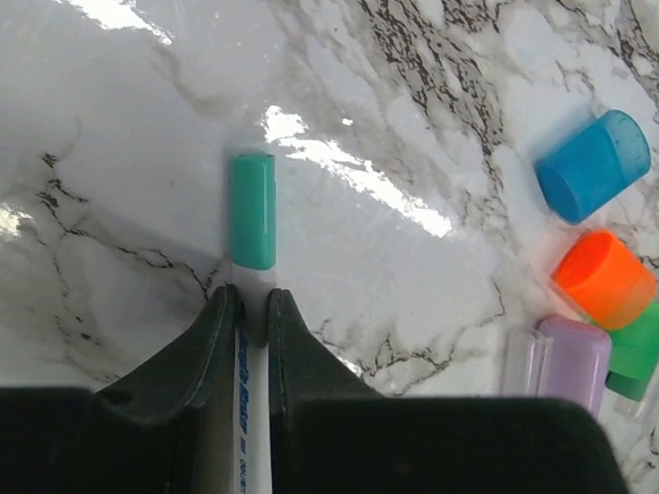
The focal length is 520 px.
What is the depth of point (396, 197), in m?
0.160
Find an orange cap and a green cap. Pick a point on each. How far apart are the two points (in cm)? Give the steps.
Orange cap: pixel (601, 276), depth ≈ 17.8 cm
Green cap: pixel (252, 171), depth ≈ 13.7 cm
Difference in the image plane ≈ 12.3 cm
Depth difference = 17.8 - 13.7 = 4.1 cm
Straight-line distance = sqrt(difference in the image plane^2 + depth difference^2) = sqrt(12.3^2 + 4.1^2) = 13.0 cm
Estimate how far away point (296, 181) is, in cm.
14.9
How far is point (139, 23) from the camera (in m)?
0.125
